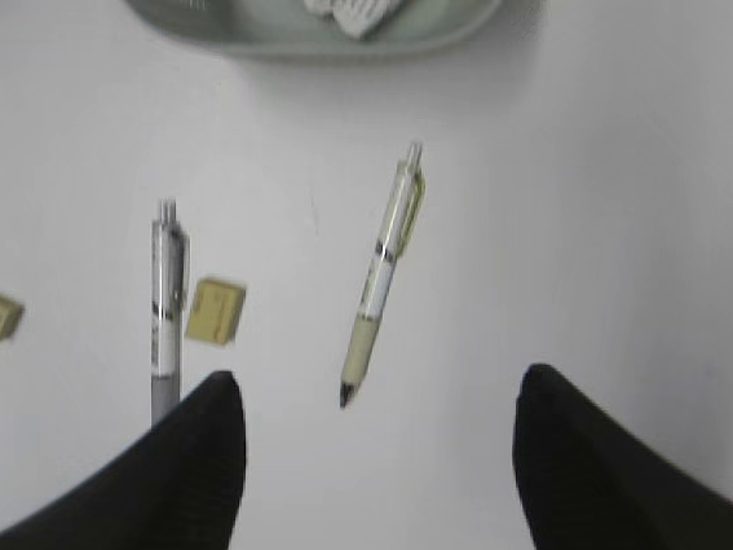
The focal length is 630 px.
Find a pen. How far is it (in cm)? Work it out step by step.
Position in the image: (407, 187)
Endpoints: (346, 405), (420, 144)
Size in pixels = √((420 - 346)² + (405 - 144)²) = 271 px
Physical size ≈ 14.3 cm
Distance = focal length · physical size / size in pixels = 630 · 14.3 / 271 = 33.2 cm
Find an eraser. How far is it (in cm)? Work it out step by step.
Position in the image: (219, 298)
Endpoints: (208, 342), (223, 281)
Size in pixels = √((223 - 208)² + (342 - 281)²) = 63 px
Physical size ≈ 3.3 cm
Distance = focal length · physical size / size in pixels = 630 · 3.3 / 63 = 33.0 cm
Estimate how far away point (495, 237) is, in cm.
32.5
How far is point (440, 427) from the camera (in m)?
0.346
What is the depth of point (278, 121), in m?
0.314
